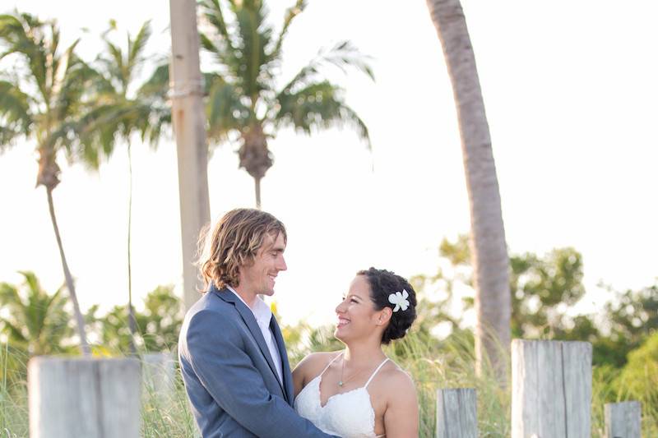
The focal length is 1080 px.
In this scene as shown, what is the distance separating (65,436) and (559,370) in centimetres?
248

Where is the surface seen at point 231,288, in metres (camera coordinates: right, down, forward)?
(-0.37, 0.27, 4.15)

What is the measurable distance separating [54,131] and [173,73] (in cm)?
1900

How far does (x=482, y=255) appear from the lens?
926 cm

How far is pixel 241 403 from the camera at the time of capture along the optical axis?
152 inches

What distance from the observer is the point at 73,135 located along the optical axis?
25.9 metres

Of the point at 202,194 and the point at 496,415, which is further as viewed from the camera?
the point at 202,194

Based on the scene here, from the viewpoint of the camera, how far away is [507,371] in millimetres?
7574

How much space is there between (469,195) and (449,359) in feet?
5.70

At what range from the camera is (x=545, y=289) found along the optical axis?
117 ft

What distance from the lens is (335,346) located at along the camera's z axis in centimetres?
748

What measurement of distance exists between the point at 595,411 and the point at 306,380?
318 centimetres

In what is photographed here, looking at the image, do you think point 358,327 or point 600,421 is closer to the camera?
point 358,327

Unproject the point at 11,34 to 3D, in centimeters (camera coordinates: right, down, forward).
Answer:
(-801, -466, 2723)

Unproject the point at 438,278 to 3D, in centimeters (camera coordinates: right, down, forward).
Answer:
(278, 150, 2733)

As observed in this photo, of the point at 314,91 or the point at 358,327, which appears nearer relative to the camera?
the point at 358,327

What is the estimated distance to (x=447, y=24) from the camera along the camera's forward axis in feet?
31.2

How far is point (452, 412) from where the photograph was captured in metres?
4.70

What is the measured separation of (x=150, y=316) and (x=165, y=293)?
1.53 m

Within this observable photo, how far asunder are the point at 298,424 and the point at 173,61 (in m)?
4.37

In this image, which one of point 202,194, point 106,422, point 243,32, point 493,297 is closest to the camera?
point 106,422

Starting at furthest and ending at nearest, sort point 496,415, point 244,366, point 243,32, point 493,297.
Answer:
point 243,32 → point 493,297 → point 496,415 → point 244,366

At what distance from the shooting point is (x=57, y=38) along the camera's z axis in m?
28.2
